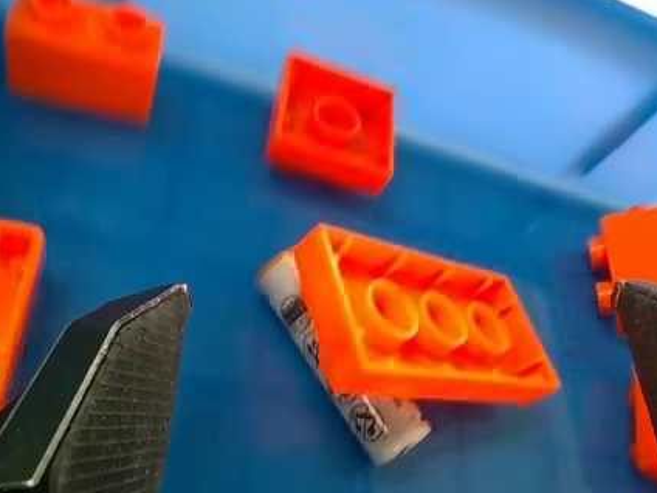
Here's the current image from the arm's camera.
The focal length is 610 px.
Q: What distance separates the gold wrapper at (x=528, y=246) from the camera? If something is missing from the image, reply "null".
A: null
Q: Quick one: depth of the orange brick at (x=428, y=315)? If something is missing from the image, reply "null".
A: 15.4 centimetres.
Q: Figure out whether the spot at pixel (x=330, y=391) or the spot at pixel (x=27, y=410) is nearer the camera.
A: The spot at pixel (x=27, y=410).
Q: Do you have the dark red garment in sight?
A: Nope.
